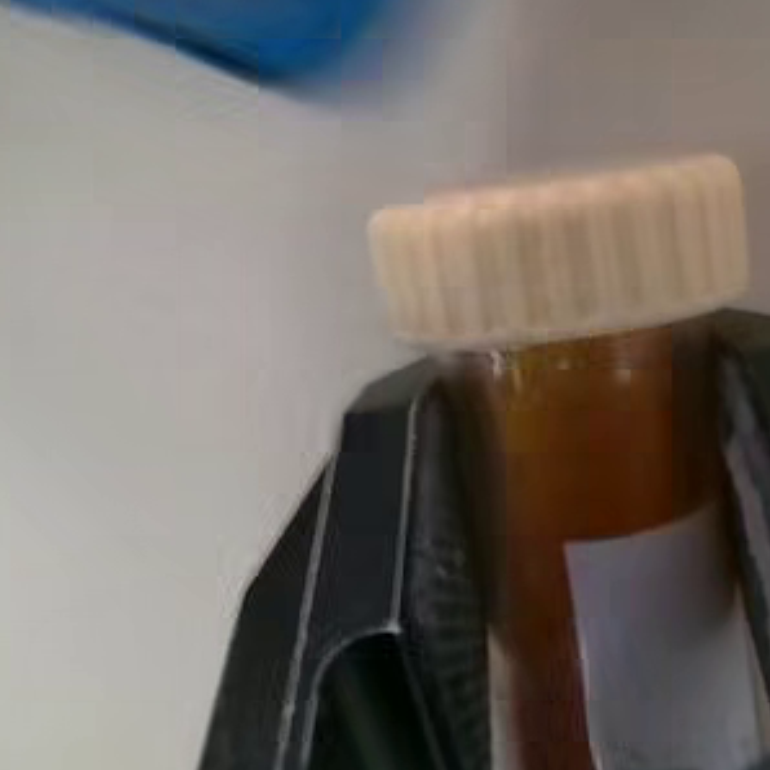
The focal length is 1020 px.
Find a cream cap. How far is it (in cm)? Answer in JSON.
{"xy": [556, 249], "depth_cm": 8.3}
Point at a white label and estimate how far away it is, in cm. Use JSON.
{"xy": [660, 639], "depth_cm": 8.7}
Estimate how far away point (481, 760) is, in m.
0.078
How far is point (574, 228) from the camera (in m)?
0.083
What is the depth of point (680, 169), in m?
0.084
